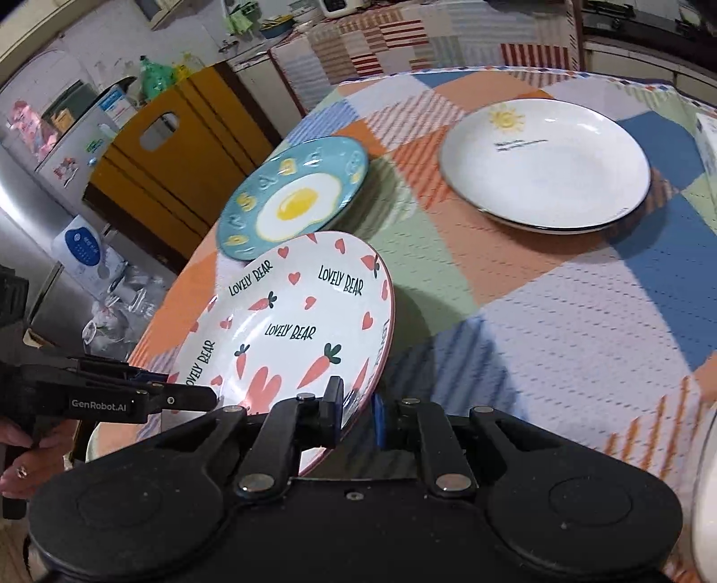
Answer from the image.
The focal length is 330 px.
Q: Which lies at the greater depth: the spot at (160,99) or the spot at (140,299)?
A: the spot at (140,299)
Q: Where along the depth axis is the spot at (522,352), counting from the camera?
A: about 7.9 inches
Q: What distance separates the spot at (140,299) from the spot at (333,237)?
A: about 50.6 inches
